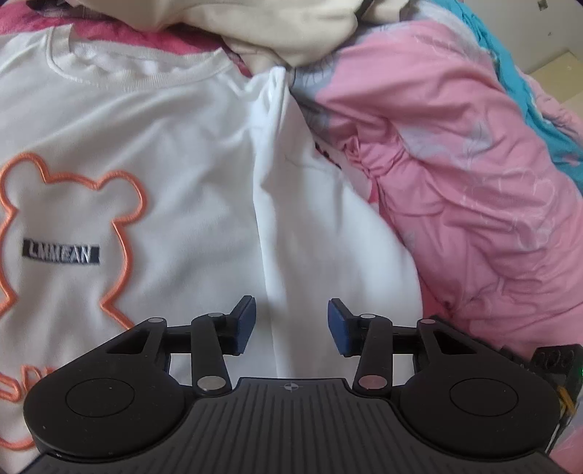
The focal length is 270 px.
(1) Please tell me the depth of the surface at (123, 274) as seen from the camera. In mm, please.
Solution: Around 124mm
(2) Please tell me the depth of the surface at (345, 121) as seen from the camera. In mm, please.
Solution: Around 286mm
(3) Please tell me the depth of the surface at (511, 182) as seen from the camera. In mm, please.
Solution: Around 196mm
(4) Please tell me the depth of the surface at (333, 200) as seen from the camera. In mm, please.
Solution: Around 230mm
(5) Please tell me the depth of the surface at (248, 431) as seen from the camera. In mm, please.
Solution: Around 46mm
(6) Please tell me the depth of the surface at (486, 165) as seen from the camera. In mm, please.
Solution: Around 209mm
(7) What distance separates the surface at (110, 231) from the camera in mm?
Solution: Around 128mm
